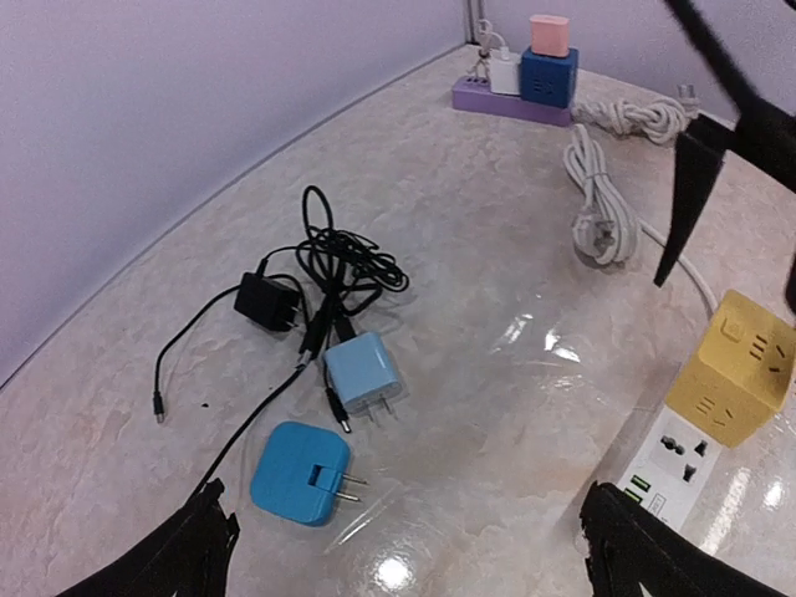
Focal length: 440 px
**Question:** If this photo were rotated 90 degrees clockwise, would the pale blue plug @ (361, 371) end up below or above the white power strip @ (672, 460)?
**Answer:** above

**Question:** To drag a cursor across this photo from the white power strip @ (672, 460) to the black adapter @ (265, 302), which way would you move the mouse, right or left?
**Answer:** left

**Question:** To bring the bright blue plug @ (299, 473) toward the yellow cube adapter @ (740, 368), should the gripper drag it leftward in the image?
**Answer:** no

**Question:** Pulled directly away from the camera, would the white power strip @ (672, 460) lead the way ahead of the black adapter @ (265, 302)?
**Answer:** no

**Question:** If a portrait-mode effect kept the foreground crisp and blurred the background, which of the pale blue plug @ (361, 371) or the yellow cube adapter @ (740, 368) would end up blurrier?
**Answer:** the pale blue plug

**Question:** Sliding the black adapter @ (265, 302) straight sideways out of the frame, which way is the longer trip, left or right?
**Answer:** right

